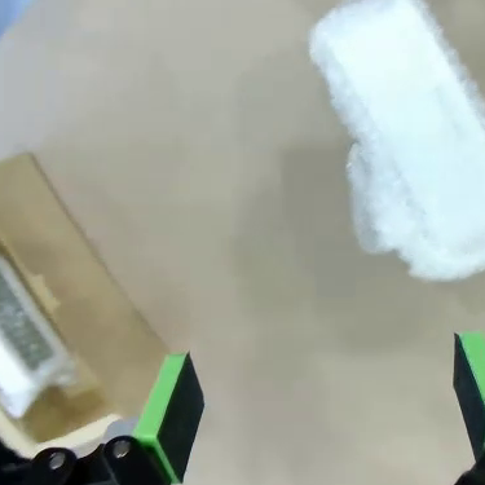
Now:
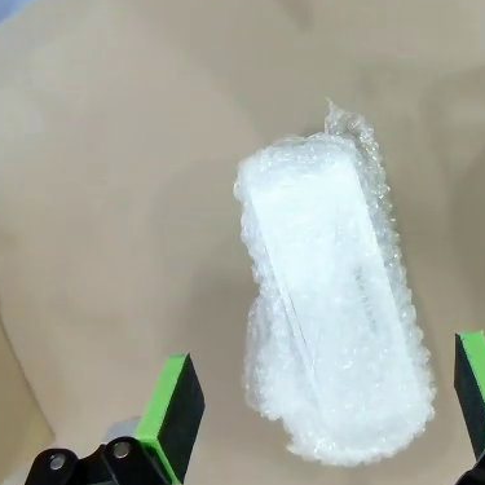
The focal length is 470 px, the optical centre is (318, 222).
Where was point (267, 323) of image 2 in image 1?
[368, 159]
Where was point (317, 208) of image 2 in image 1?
[389, 44]
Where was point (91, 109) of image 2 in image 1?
[148, 39]
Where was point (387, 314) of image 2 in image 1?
[470, 123]
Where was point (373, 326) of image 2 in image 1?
[461, 136]
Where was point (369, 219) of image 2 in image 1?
[436, 44]
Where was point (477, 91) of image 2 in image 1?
out of view
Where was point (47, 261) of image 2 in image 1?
[138, 190]
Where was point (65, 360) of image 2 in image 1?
[175, 279]
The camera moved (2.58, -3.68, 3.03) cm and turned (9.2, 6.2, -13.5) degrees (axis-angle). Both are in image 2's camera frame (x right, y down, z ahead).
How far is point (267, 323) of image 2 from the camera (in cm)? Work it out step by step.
Same point in image 1: (368, 159)
Lens distortion: small
Corrected for the turn = (368, 159) rotated by (-9.2, -6.2, 13.5) degrees = (321, 242)
Disparity in y = 242 − 323 = -81 px
Pixels from centre = 242 − 222 = 20 px
Depth = (focal length × move down − pixels from centre × move ahead) ÷ disparity = (470 × (-3.68) − 20 × 3.03) ÷ (-81) = (-1729.6 − 60.6) ÷ (-81) = -1790.2 ÷ (-81) = 22.1 cm
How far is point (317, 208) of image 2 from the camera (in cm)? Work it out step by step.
Same point in image 1: (389, 44)
Lens distortion: too large to triangulate
Depth ≈ 19.6 cm
